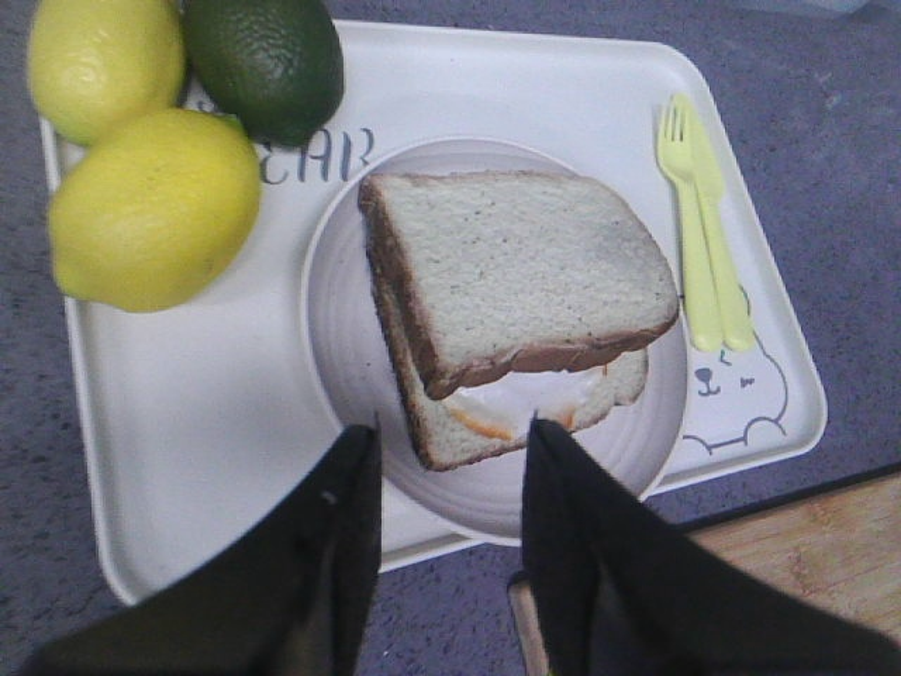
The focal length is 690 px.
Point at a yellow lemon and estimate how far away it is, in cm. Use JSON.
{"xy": [155, 211], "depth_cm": 24.2}
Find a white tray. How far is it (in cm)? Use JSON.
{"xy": [204, 418], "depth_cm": 28.1}
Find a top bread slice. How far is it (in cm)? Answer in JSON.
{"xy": [514, 271], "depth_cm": 30.3}
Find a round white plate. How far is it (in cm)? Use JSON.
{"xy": [476, 499], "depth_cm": 30.9}
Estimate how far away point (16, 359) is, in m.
0.26
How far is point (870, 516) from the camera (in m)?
0.38
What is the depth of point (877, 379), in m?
0.44
